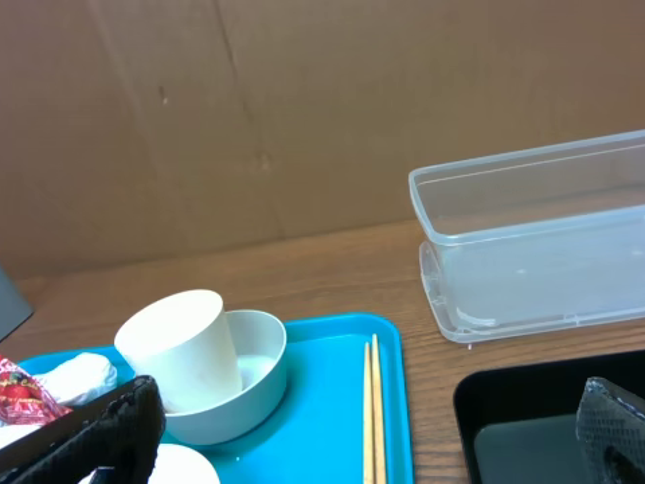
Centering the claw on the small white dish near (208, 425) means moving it 11 cm left and 17 cm down.
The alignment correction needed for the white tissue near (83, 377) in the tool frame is 25 cm left and 19 cm down.
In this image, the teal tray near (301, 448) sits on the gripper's left.
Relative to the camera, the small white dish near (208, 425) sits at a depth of 30 cm.
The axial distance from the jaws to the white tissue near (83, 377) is 22 cm.
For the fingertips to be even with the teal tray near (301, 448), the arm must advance 15 cm.
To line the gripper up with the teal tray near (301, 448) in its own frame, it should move 5 cm left and 19 cm down.
